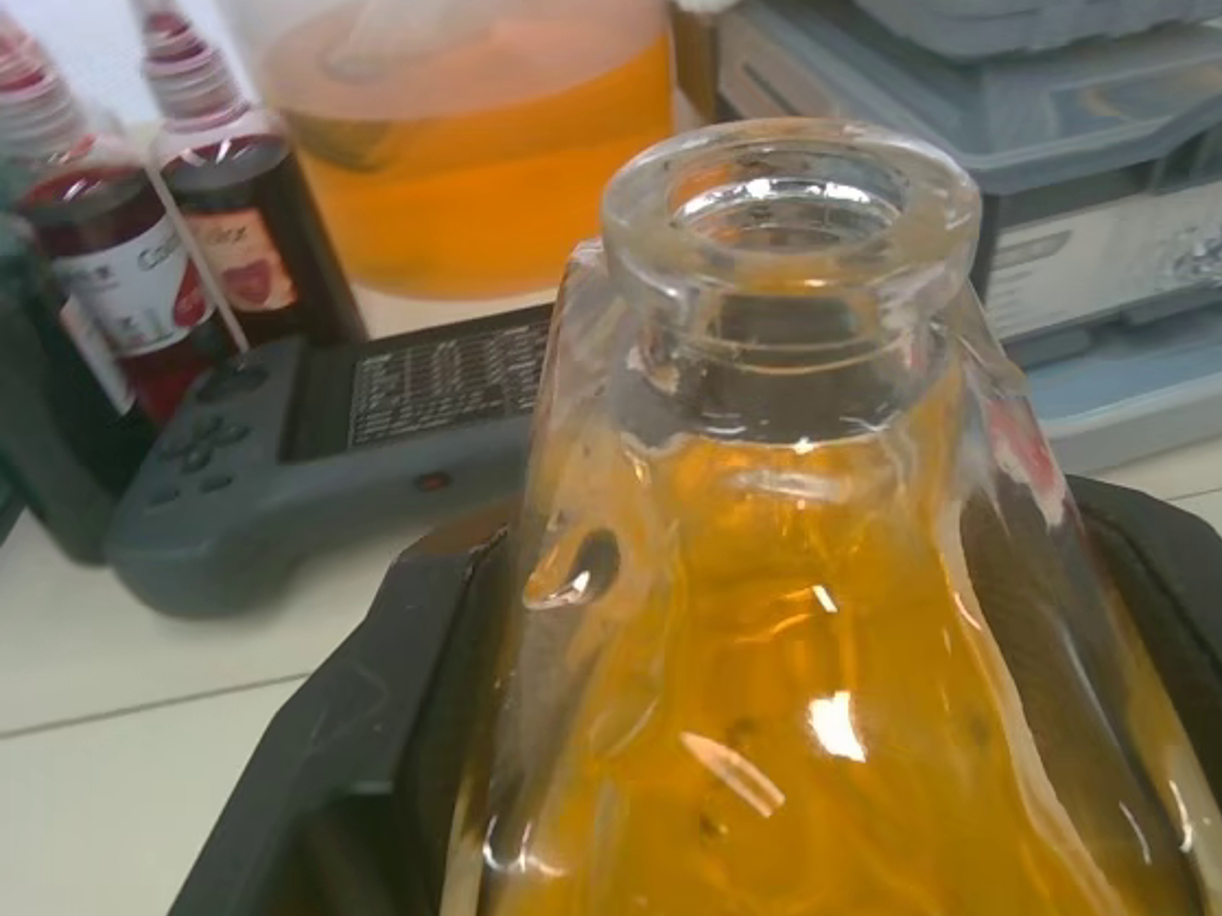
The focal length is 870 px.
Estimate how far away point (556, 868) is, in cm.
6.1
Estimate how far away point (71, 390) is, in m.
0.224
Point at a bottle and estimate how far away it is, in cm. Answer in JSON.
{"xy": [221, 151], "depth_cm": 24.5}
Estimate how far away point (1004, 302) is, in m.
0.216
